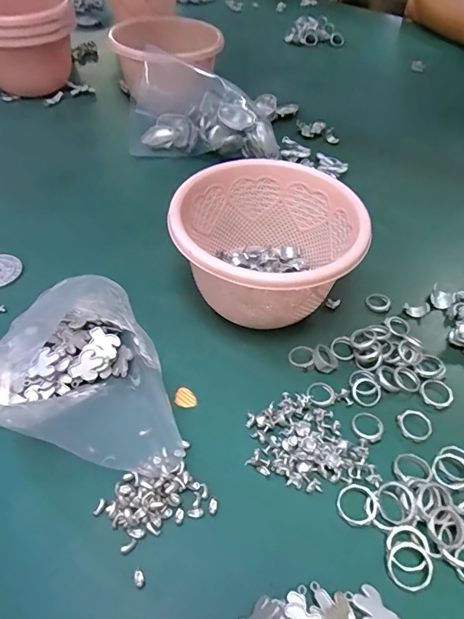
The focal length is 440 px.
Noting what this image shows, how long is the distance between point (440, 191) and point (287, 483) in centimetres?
41.3

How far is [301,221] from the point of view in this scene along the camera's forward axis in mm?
411

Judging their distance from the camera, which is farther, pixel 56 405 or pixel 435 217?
pixel 435 217

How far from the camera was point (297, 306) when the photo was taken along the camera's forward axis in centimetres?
33.6

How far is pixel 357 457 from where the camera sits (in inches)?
11.66

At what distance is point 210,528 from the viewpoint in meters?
0.270

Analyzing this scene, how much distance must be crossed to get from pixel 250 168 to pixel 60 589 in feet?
1.108

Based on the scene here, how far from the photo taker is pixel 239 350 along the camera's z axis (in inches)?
14.27

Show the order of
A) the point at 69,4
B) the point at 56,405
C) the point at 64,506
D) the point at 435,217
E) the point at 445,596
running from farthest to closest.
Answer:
1. the point at 69,4
2. the point at 435,217
3. the point at 56,405
4. the point at 64,506
5. the point at 445,596

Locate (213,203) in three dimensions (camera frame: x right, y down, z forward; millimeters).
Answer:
(-17, -94, 395)

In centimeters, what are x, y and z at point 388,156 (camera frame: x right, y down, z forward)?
(20.5, -20.0, 57.9)

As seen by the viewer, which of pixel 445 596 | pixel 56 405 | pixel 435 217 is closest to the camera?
pixel 445 596

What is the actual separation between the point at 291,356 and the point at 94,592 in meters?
0.204

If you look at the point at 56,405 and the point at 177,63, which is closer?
the point at 56,405

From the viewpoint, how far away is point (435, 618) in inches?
9.46

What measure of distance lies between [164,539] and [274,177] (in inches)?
11.80

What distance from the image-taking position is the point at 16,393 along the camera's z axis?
1.020ft

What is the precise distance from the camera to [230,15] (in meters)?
0.903

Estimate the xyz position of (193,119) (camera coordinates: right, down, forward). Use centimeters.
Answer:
(-4.8, -23.9, 55.6)

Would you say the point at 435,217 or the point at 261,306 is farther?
the point at 435,217

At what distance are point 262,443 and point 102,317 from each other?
0.526 ft

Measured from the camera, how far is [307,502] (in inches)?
11.06

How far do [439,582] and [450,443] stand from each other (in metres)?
0.092
